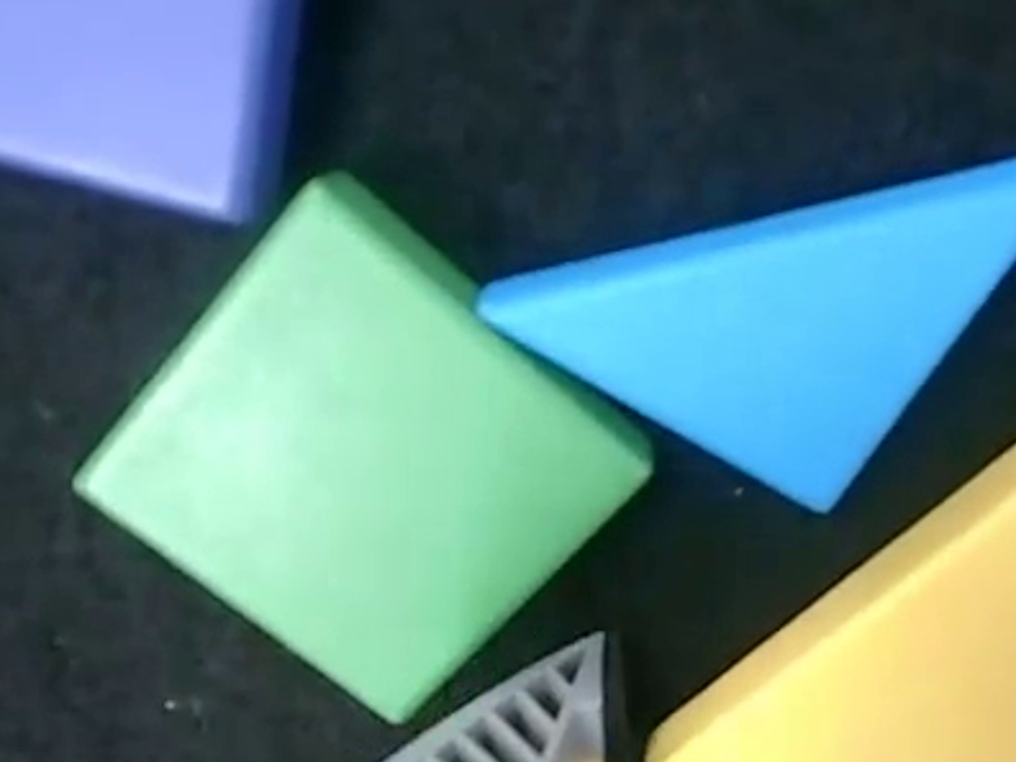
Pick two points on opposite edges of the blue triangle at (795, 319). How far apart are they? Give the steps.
Real size ≈ 2.3 cm
Endpoints: (772, 218), (838, 498)
Size in the image = √((838 − 772)² + (498 − 218)²) = 288 px
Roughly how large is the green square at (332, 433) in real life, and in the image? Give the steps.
Real size ≈ 3.3 cm
Endpoints: (199, 322), (528, 597)
Size in the image = √((528 − 199)² + (597 − 322)²) = 429 px
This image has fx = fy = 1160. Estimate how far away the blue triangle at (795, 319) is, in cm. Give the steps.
Depth = focal length × real size ÷ size in the image = 1160 × 2.3 ÷ 288 = 9.3 cm
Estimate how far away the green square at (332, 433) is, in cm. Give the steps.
Depth = focal length × real size ÷ size in the image = 1160 × 3.3 ÷ 429 = 8.9 cm
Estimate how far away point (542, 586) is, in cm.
10.8
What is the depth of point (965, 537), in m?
0.100
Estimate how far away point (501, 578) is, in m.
0.097
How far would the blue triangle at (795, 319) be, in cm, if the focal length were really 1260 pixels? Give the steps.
Depth = focal length × real size ÷ size in the image = 1260 × 2.3 ÷ 288 = 10.1 cm
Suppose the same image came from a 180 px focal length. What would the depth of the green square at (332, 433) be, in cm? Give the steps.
Depth = focal length × real size ÷ size in the image = 180 × 3.3 ÷ 429 = 1.4 cm
